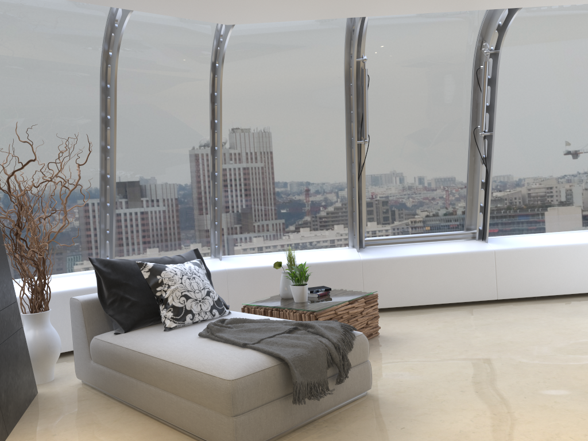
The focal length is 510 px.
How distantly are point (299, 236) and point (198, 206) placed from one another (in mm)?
1275

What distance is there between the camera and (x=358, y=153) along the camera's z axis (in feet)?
19.5

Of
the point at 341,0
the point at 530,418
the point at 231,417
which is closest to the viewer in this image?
the point at 231,417

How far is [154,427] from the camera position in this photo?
3.08 m

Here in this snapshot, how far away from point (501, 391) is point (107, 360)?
267 cm

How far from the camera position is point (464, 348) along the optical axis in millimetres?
4245

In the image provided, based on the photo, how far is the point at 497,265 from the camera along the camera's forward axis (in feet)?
19.2

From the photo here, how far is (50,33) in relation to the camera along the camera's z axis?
4.56 m

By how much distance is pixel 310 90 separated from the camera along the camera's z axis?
5.73 meters

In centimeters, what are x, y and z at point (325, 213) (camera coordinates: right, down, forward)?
(38, -8, 618)

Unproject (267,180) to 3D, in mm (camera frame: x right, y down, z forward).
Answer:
(-316, -479, 6020)

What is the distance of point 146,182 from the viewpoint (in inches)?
218

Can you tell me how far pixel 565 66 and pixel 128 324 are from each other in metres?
5.39

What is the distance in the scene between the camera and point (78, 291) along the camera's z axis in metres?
4.90

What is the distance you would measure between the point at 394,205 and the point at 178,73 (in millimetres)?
2917

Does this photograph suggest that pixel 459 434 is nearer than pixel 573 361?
Yes

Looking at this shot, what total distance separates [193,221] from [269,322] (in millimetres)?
2792

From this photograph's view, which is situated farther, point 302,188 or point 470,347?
point 302,188

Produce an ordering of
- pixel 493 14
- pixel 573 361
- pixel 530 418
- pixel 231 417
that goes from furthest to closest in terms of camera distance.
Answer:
pixel 493 14, pixel 573 361, pixel 530 418, pixel 231 417

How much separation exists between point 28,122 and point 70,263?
1.49 metres

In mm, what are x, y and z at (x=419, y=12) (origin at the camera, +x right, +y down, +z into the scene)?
(1098, -1822, 4456)

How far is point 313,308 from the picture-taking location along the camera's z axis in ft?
14.0

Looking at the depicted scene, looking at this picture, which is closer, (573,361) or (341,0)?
(573,361)
